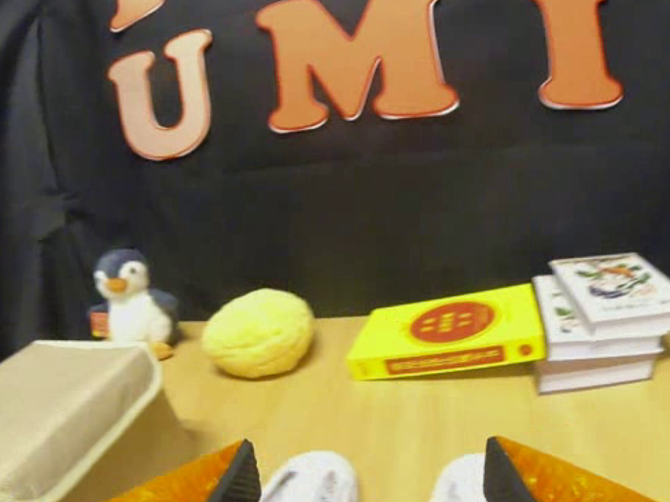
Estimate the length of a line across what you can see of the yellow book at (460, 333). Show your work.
Physical span ≈ 27.5 cm
Opposite edges: (349, 352), (539, 320)
Span in pixels = sqrt((539 - 349)^2 + (352 - 320)^2) = 193 px
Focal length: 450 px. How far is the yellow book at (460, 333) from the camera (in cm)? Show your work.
Depth = focal length * physical span / span in pixels = 450 * 27.5 / 193 = 64.1 cm
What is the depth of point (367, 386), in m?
0.609
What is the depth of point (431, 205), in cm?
83.9
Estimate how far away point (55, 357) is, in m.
0.402
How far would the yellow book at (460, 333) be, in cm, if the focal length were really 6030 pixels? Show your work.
Depth = focal length * physical span / span in pixels = 6030 * 27.5 / 193 = 859.2 cm
